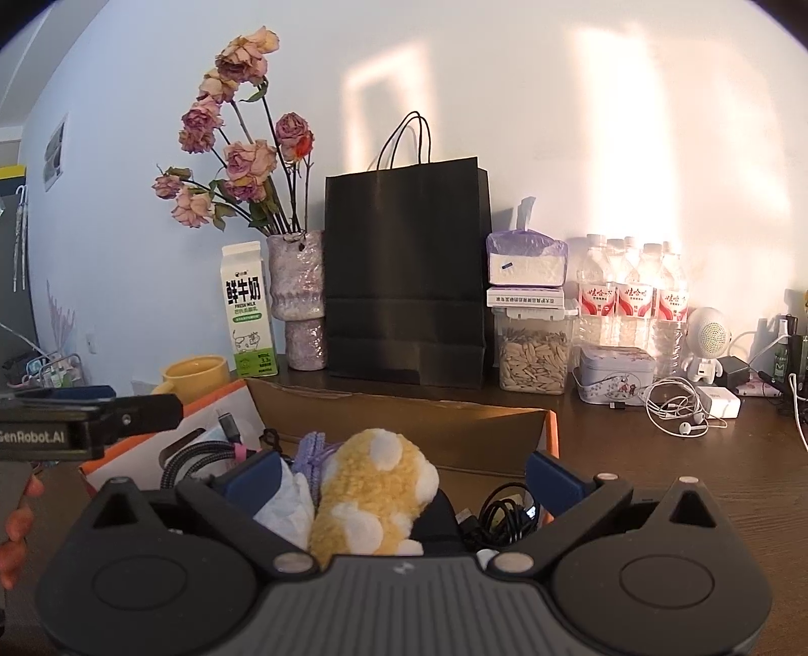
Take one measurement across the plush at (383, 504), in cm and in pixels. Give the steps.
Actual size ≈ 5.9 cm
Edges: (319, 489), (420, 514)
Apparent size = √((420 − 319)² + (514 − 489)²) = 104 px
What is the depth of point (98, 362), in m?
1.220
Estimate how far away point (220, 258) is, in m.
0.795
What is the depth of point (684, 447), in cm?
33.1
